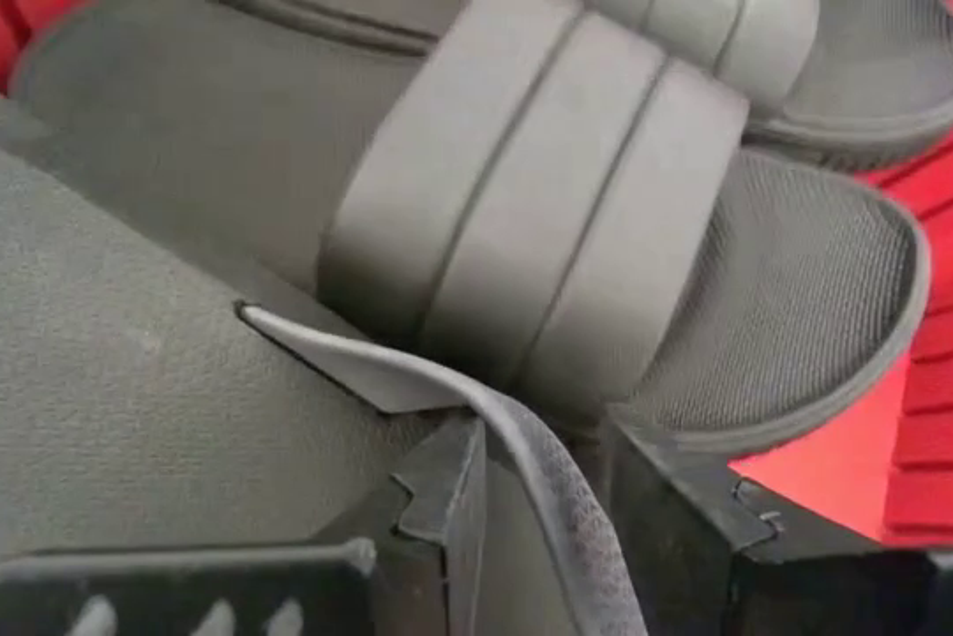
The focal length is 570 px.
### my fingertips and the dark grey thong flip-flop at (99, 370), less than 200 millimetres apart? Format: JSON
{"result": true}

